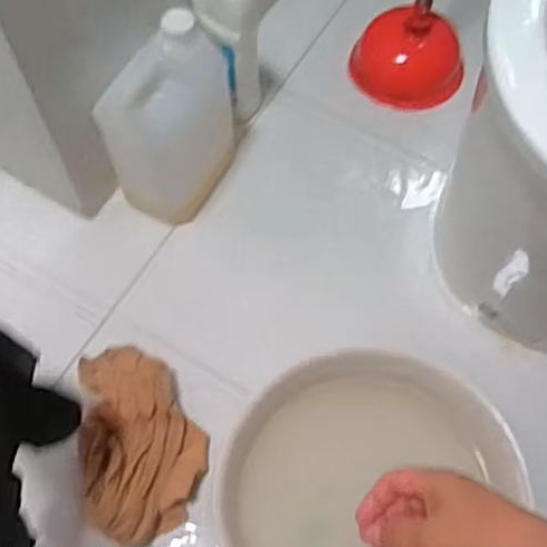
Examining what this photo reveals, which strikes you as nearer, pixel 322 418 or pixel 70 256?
pixel 322 418

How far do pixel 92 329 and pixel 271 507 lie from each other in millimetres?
307

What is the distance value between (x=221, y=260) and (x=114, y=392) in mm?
233

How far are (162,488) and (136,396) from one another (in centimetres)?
10.2

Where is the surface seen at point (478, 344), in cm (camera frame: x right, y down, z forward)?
(25.4, 8.9, 87.3)

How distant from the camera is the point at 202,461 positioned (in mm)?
790

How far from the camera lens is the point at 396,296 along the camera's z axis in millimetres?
916

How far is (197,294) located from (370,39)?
1.499 ft

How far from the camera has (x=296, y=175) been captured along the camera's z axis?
3.175 ft

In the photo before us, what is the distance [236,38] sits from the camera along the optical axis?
84.7 cm

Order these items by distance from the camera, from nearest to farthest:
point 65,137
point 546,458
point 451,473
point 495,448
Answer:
point 451,473 → point 495,448 → point 546,458 → point 65,137

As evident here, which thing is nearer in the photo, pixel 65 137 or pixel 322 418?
pixel 322 418

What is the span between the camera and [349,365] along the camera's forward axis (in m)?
0.75

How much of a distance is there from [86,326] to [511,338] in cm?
50.4

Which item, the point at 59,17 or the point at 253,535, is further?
the point at 59,17

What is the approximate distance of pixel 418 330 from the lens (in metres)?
0.90

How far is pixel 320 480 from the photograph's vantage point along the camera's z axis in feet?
2.42

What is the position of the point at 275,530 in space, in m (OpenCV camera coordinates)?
(0.002, 0.267, 0.726)

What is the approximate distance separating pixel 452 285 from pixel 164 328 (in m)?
0.37

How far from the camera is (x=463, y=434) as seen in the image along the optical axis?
724 millimetres

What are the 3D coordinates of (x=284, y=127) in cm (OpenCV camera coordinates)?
(1.5, -20.2, 99.8)

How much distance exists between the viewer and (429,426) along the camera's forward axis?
0.73 meters

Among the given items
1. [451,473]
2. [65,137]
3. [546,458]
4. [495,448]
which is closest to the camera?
[451,473]
